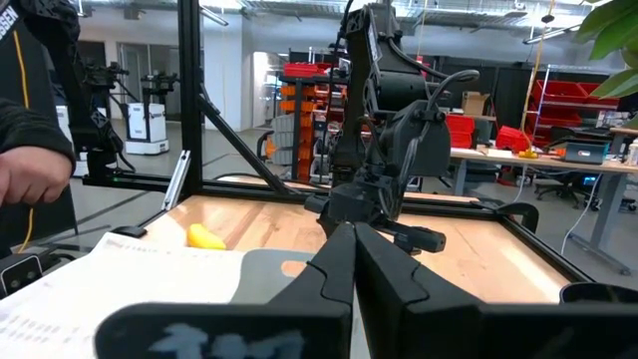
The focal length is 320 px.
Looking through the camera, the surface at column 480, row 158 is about 81.9 inches away.
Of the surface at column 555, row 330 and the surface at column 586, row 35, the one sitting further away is the surface at column 586, row 35.
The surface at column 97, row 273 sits 15.1 inches from the camera.
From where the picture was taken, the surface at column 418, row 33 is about 171.4 inches away.
